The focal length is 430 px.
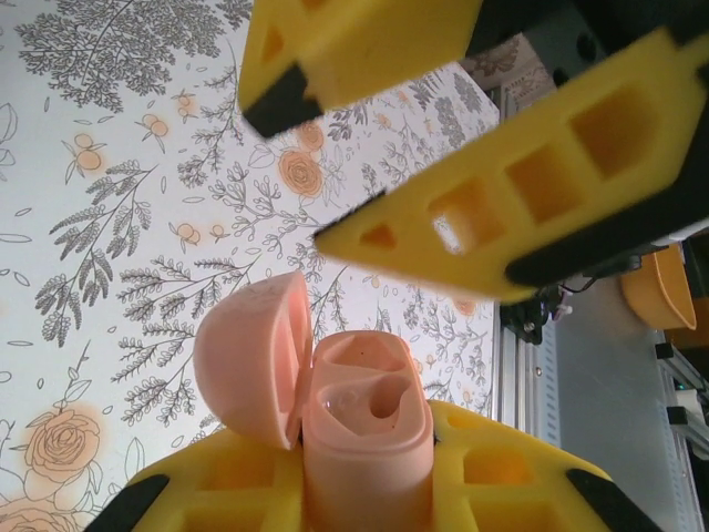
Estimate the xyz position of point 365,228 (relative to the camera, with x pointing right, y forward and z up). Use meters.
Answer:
(0.001, 0.075, 0.007)

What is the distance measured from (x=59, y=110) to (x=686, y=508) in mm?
923

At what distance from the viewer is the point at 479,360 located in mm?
410

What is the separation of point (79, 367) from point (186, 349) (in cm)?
5.0

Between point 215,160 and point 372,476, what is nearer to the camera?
point 372,476

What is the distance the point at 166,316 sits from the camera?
0.230 metres

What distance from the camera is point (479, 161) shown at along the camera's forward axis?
0.065 m

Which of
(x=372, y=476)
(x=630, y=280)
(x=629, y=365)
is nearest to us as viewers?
(x=372, y=476)

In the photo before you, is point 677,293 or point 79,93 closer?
point 79,93

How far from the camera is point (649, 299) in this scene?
71.8cm

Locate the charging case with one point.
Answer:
(359, 426)

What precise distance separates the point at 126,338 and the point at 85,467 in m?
0.058

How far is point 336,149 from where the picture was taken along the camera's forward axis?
0.362 m

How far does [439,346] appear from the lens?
376mm

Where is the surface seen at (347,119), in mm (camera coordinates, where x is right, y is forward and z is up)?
(-10, 385, 132)

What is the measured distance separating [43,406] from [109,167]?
124 mm

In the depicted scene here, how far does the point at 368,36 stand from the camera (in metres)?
0.082

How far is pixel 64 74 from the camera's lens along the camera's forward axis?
0.758 feet
